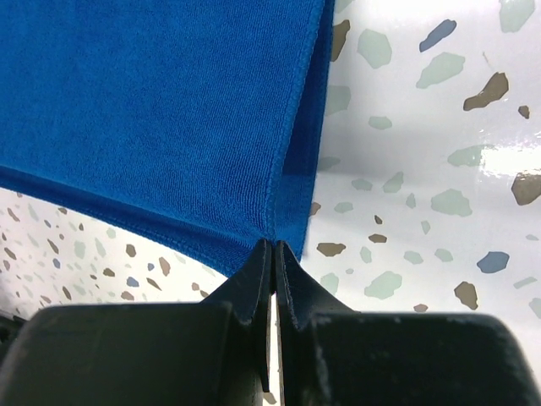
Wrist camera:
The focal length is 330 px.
[request] How much distance separates the camera from pixel (97, 27), in cm? A rough figure will do.
[reply] 21 cm.
[request] Camera distance of pixel (434, 63), in cm? A rough figure will do.
[reply] 15 cm.
[request] How far is pixel (434, 63) from pixel (97, 27), in cm? A rough figure will do.
[reply] 20 cm.
